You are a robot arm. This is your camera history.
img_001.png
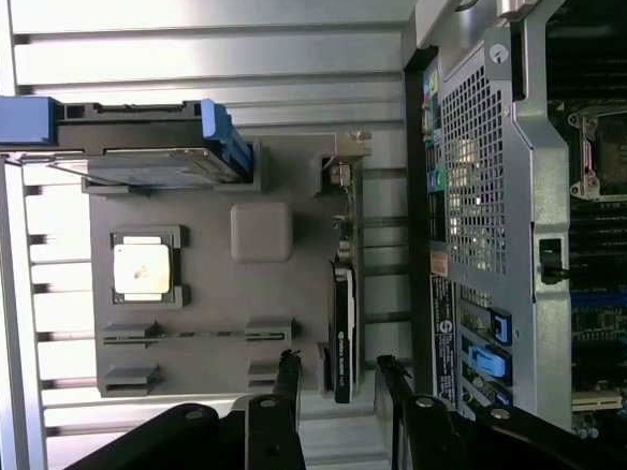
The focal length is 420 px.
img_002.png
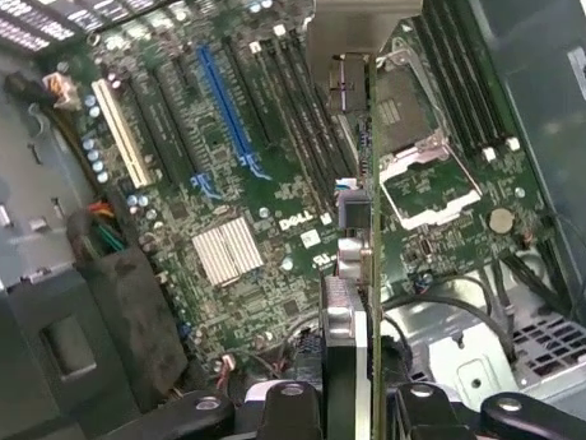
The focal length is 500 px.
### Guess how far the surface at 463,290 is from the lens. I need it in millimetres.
408 mm

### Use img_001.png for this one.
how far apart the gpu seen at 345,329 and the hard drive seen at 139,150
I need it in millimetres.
159 mm

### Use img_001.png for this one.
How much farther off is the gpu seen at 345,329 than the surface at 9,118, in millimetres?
84 mm

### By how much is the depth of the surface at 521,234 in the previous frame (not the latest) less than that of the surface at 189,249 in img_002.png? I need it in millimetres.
214 mm

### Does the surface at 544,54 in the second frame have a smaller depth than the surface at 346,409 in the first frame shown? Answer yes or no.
Yes

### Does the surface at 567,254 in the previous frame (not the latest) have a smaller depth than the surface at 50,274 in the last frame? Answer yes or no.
Yes

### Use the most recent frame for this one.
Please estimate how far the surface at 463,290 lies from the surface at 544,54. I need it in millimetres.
194 mm

